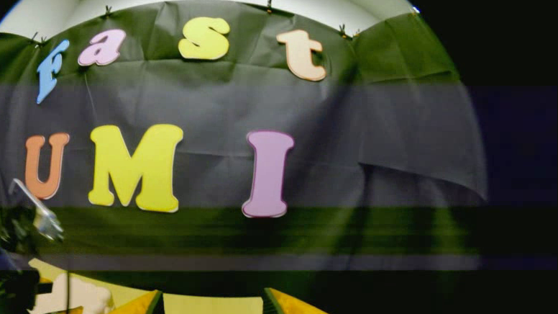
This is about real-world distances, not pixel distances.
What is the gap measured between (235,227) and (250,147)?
324 mm

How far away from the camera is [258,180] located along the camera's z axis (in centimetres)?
79.7

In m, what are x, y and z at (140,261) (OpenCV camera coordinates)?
(-0.493, 0.415, 0.668)

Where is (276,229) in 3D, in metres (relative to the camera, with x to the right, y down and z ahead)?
(-0.002, 0.295, 0.833)

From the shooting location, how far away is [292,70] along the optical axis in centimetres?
92.9

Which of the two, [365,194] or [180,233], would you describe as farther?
[365,194]

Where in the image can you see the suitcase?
(75, 299)

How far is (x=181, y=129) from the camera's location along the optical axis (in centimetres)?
75.8

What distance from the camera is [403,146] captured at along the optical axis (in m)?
0.95

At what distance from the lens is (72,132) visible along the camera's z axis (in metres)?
0.68

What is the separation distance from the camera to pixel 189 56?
79.9cm

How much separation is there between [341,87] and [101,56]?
3.279 feet

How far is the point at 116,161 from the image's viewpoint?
684 mm

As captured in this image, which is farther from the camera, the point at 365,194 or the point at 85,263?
the point at 365,194

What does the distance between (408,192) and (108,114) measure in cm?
123.9

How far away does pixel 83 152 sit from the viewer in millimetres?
679

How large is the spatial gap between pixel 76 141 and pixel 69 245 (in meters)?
0.49
